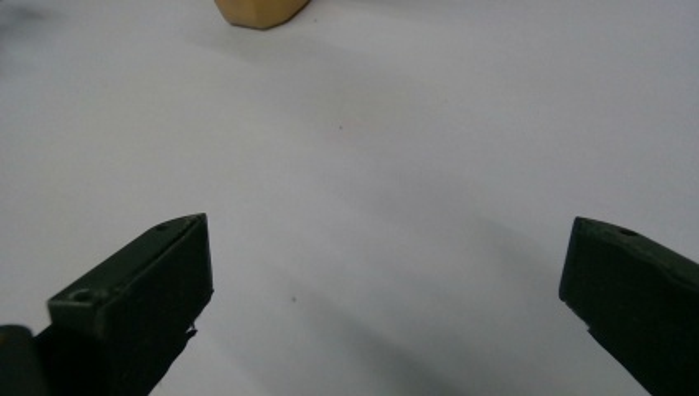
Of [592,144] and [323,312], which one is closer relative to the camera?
[323,312]

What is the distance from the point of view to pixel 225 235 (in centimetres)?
17.6

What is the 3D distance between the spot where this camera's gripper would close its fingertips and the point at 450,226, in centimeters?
5.5

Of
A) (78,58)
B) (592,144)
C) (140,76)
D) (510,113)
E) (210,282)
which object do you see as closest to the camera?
(210,282)

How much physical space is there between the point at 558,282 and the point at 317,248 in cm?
9.7

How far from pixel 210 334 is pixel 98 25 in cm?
36.3

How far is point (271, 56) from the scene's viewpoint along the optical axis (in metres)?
0.26

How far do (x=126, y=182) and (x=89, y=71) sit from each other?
0.16m

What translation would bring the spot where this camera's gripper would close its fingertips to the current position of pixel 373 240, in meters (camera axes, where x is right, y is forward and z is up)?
(0.002, 0.046, -0.010)

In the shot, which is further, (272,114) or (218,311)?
(272,114)

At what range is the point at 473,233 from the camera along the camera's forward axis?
0.15 meters

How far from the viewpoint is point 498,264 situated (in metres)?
0.14

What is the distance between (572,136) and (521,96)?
3.6 cm

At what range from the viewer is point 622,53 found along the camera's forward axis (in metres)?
0.20

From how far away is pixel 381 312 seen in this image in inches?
5.47

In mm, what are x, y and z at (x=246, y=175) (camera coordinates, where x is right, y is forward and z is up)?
(-56, 196, 13)

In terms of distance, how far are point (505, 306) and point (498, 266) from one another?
0.02 m

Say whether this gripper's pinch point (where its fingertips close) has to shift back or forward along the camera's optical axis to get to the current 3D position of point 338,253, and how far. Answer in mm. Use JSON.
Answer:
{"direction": "forward", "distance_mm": 46}

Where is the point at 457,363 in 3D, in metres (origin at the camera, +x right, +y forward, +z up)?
(0.038, 0.123, -0.057)

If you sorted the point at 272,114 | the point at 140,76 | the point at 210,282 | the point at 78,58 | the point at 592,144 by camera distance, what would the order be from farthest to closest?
1. the point at 78,58
2. the point at 140,76
3. the point at 272,114
4. the point at 592,144
5. the point at 210,282

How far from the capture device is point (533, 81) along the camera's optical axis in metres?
0.20

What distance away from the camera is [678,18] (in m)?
0.20

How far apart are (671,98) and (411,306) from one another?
16.2 centimetres

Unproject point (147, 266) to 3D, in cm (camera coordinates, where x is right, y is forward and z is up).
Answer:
(-3.7, 6.6, -1.2)

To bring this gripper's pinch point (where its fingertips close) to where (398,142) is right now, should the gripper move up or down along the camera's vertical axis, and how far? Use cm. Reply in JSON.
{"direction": "up", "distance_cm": 3.8}

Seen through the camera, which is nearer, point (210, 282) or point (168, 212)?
point (210, 282)

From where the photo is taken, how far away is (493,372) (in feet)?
0.39
